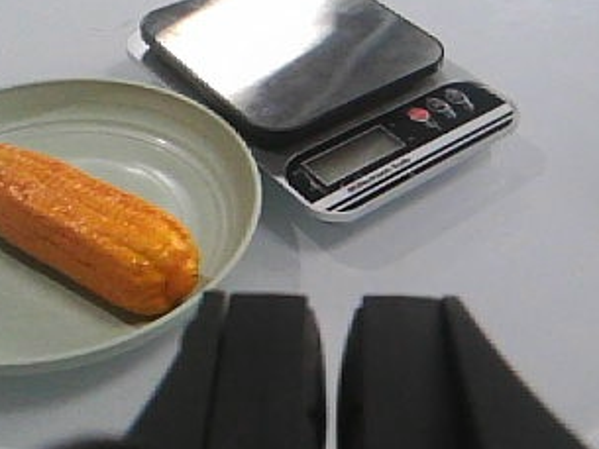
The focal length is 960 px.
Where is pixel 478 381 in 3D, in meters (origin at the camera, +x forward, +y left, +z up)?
(0.092, -0.017, -0.015)

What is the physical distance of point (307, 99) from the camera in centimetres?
50.5

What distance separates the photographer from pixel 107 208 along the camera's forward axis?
42.9cm

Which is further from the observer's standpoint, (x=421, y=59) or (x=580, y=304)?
(x=421, y=59)

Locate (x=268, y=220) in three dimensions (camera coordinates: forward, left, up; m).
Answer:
(0.494, 0.016, 0.002)

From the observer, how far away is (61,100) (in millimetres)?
531

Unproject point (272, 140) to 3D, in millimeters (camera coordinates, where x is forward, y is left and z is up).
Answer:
(490, 14, 43)

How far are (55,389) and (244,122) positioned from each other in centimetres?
16.1

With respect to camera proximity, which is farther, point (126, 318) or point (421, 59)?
point (421, 59)

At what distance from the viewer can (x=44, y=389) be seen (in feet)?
1.37

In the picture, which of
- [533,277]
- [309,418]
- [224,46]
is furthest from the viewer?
[224,46]

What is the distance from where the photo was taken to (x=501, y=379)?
0.09 m

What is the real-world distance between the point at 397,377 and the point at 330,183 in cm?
37.9

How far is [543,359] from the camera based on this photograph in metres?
0.43

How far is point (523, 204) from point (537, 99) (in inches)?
3.89

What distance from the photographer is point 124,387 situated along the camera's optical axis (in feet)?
1.37

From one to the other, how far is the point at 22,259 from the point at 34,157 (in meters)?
0.05

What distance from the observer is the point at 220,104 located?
0.51m

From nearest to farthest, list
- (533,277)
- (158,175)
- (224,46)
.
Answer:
(533,277), (158,175), (224,46)

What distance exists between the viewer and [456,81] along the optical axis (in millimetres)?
543

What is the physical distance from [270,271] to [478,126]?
0.462 ft

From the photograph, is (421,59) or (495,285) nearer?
(495,285)

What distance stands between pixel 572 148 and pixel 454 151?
3.41 inches
